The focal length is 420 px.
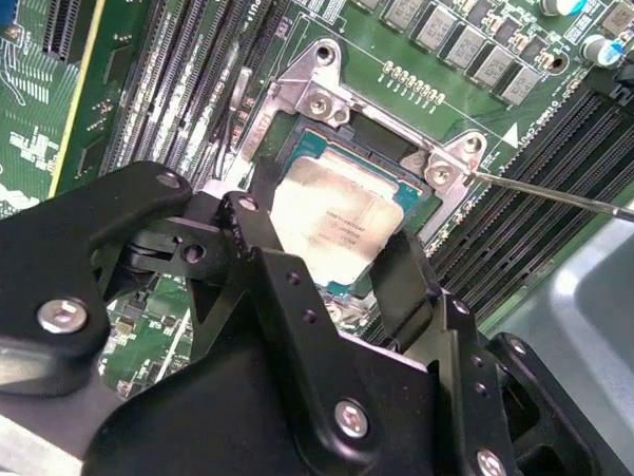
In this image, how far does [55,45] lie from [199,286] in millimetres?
79

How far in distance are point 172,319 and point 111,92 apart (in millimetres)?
101

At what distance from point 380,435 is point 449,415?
0.02 m

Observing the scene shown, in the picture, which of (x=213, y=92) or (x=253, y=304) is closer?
(x=253, y=304)

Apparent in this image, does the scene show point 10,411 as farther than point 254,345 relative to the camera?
No

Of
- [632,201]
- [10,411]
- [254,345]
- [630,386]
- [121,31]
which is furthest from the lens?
[632,201]

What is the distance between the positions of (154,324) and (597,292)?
0.579ft

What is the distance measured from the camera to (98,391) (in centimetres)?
6.2

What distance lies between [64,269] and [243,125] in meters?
0.08

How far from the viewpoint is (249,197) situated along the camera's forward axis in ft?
0.39

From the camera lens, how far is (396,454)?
7.0 cm

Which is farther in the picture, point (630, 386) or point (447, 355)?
point (630, 386)

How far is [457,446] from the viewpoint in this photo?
0.231ft

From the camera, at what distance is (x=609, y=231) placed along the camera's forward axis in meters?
0.15

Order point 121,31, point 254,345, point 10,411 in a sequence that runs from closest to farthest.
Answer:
point 10,411 → point 254,345 → point 121,31

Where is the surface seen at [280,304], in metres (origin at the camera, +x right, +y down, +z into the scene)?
(-0.007, 0.013, 0.080)

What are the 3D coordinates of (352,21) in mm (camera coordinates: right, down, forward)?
(10, -62, 119)

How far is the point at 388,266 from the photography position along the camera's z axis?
0.491 feet

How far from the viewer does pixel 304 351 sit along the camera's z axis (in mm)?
71

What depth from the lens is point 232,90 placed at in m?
0.13

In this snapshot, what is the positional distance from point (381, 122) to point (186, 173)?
0.07 metres

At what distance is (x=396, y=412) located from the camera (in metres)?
0.08

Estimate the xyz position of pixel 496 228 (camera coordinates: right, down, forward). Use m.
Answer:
(0.066, -0.003, 0.155)
